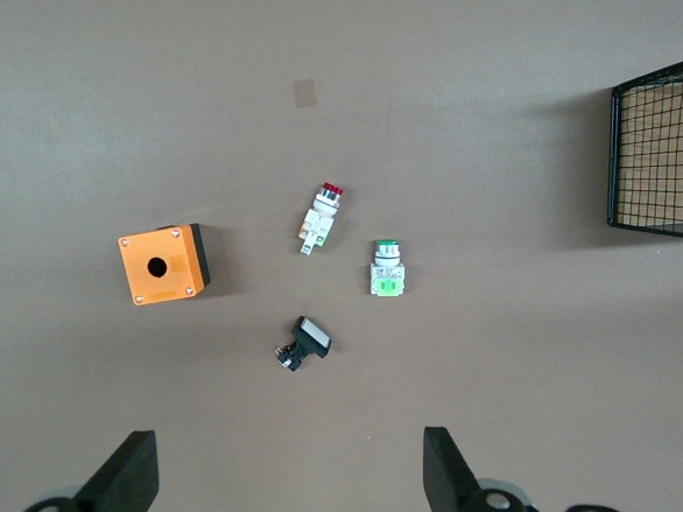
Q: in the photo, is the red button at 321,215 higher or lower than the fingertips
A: higher
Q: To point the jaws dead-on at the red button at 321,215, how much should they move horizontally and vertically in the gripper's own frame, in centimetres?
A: 0.9 right, 9.1 up
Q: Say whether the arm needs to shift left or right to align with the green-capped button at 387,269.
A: right
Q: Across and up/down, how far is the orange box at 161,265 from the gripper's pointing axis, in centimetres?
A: 16.7 left, 3.6 up
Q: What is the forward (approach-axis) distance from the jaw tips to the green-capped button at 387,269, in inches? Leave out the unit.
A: 14.0
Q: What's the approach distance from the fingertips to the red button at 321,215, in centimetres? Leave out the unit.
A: 34.8
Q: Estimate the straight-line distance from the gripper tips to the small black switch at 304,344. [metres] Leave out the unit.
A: 0.366
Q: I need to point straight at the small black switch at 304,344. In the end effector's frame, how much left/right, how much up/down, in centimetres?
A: 1.0 left, 5.9 down
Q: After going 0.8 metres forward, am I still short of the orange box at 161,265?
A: no
